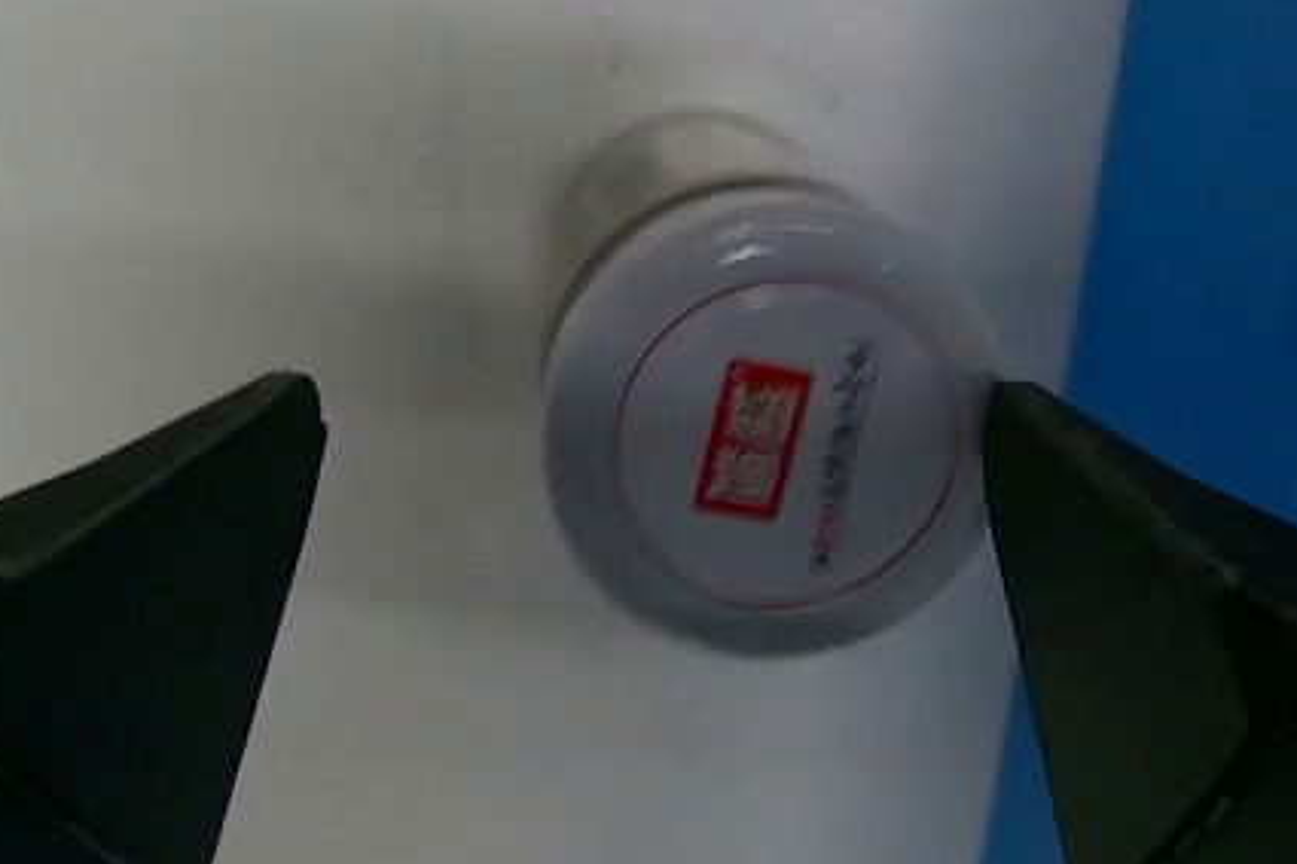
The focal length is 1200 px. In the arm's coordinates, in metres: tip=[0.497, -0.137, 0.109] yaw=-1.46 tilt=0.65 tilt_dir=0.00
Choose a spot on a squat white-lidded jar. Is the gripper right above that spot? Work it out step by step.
Squat white-lidded jar: pixel (767, 373)
Spot straight below the gripper: (644, 405)
Gap right in the image: about 0.015 m
Gap up in the image: about 0.004 m
Image right, in the arm's axes = (cos(yaw), sin(yaw)) = (cos(-1.46), sin(-1.46)) = (0.111, -0.994)
Image up, in the arm's axes = (-sin(yaw), cos(yaw)) = (0.994, 0.111)
Move = gap right * image right + gap up * image up = 0.015 * (0.111, -0.994) + 0.004 * (0.994, 0.111) = (0.006, -0.014) m
New position = tip + move = (0.497, -0.137) + (0.006, -0.014) = (0.503, -0.151) m
Distance to move = sqrt(0.006^2 + (-0.014)^2) = 0.015 m
Lined up (within 0.02 m)? 0.015 < 0.02, so yes
